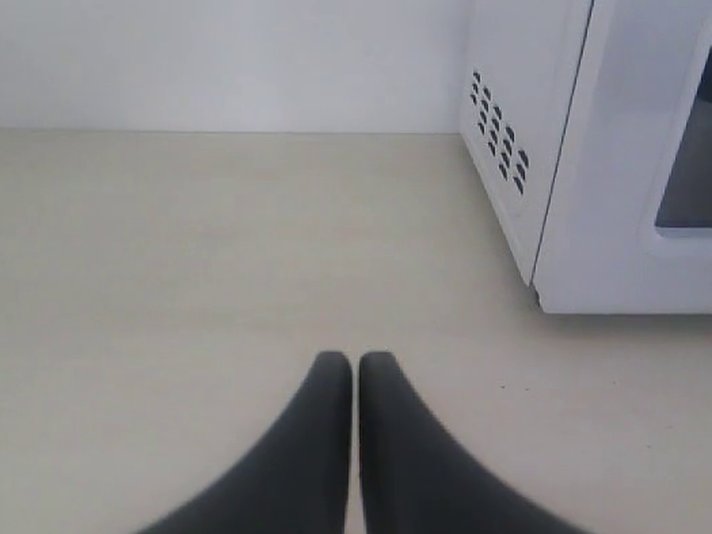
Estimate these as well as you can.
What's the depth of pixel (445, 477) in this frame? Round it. 7 centimeters
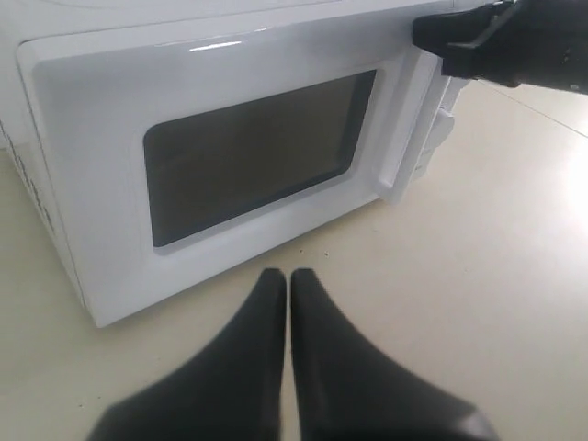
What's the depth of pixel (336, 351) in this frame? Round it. 7 centimeters
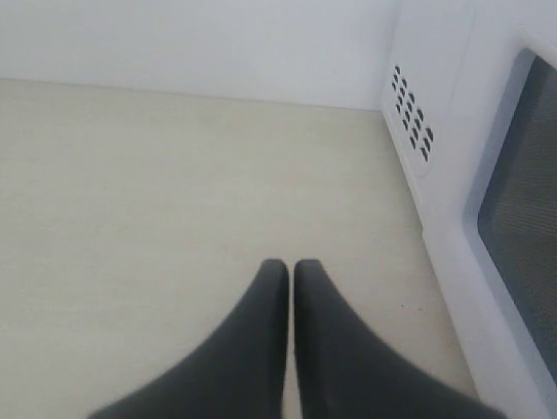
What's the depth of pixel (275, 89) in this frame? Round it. 67 centimeters
